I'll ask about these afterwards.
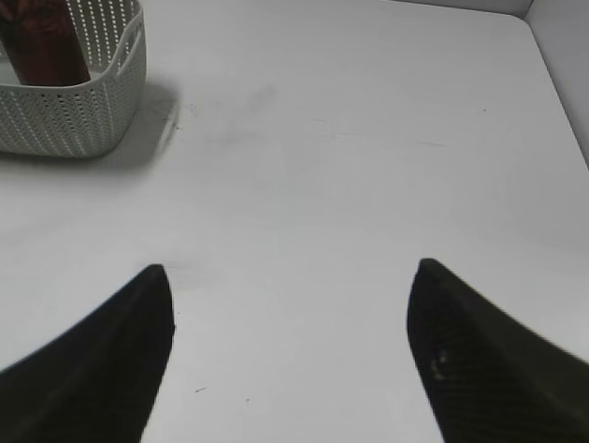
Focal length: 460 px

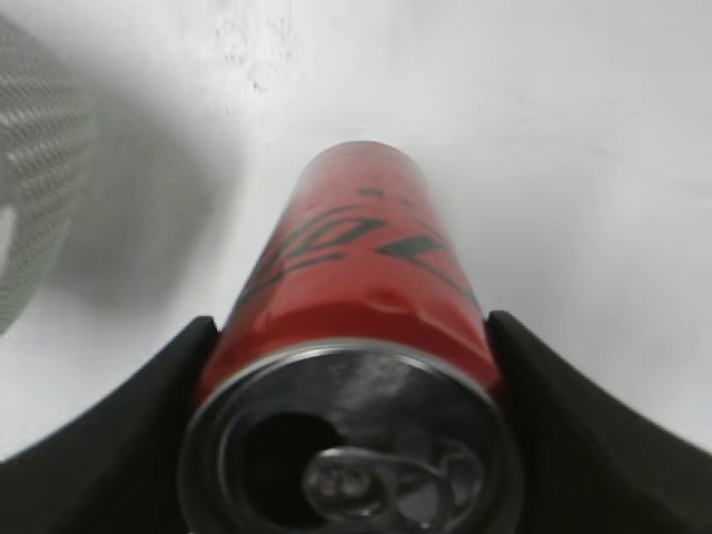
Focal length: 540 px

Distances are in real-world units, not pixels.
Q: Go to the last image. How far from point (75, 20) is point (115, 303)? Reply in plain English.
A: The Euclidean distance from point (115, 303) to point (75, 20) measures 17.9 cm.
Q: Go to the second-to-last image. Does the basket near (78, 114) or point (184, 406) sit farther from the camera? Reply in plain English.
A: From the camera's viewpoint, the farther of the basket near (78, 114) and point (184, 406) is the basket near (78, 114).
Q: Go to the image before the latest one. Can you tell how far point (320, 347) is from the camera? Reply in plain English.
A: The camera is separated from point (320, 347) by 33.3 cm.
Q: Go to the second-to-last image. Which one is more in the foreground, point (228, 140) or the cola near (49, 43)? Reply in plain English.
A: From the camera's viewpoint, the closer of point (228, 140) and the cola near (49, 43) is the cola near (49, 43).
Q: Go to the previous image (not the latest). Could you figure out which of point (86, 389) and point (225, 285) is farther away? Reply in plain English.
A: Given point (86, 389) and point (225, 285), the farther one from the lens is point (225, 285).
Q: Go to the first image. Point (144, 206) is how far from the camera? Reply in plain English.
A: The image puts point (144, 206) at a depth of 40.3 cm.
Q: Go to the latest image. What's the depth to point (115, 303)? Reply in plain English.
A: The scene depth at point (115, 303) is 35.9 cm.
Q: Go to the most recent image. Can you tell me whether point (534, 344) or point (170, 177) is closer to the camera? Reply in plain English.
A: Depth-wise, of point (534, 344) and point (170, 177), the nearer is point (534, 344).
